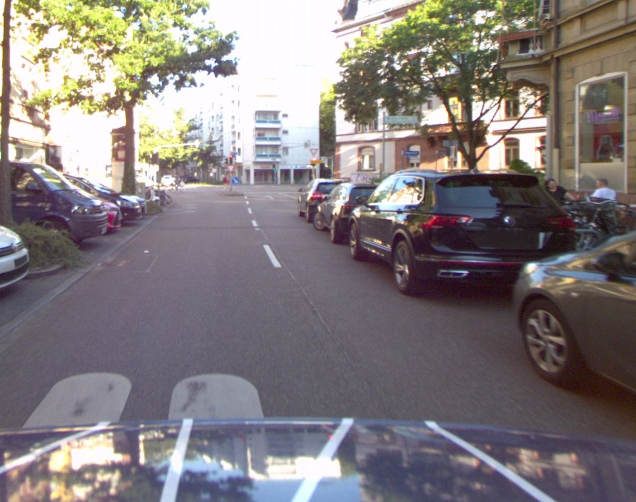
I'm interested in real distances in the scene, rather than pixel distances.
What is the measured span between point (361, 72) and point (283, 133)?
153 ft

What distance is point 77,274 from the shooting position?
24.6 ft

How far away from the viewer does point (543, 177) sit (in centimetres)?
1575

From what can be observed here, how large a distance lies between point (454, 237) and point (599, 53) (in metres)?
9.89

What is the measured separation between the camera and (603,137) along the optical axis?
47.5 feet

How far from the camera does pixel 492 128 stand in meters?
42.0

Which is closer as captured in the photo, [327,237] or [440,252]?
[440,252]

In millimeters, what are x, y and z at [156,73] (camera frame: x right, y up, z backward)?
(-6457, 7069, -17264)

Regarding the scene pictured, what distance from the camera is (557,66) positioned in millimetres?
14301

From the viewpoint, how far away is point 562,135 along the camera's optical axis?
47.9ft

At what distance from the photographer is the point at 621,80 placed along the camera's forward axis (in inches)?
500

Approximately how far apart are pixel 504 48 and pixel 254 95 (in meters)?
63.7

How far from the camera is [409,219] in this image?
668 cm

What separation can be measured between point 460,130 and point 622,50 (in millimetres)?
30808

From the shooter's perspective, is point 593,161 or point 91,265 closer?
point 91,265

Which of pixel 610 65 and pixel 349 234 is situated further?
pixel 610 65

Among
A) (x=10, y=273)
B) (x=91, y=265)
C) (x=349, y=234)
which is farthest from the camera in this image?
(x=349, y=234)

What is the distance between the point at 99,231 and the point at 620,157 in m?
12.5

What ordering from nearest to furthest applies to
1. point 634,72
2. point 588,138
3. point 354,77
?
1. point 634,72
2. point 588,138
3. point 354,77

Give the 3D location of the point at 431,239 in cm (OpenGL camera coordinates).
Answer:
(121, 18, -619)

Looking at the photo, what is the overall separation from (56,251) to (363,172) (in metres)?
44.8

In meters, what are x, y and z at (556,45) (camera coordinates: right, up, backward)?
(6.11, 5.64, -14.33)

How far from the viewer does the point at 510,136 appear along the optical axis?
41300 mm
